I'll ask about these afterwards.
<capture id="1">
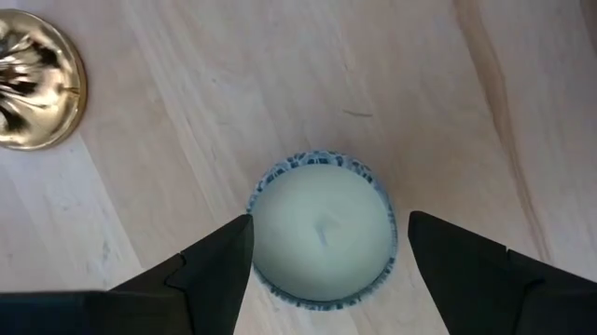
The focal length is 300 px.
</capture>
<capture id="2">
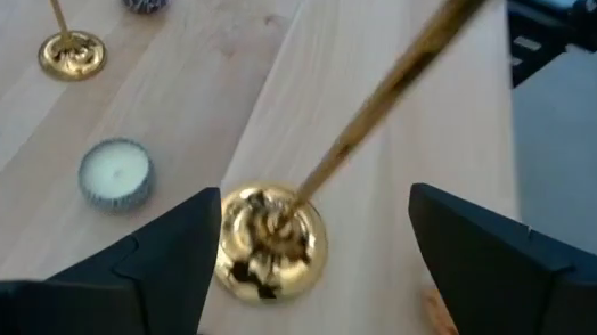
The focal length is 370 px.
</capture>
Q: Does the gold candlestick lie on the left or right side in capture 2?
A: left
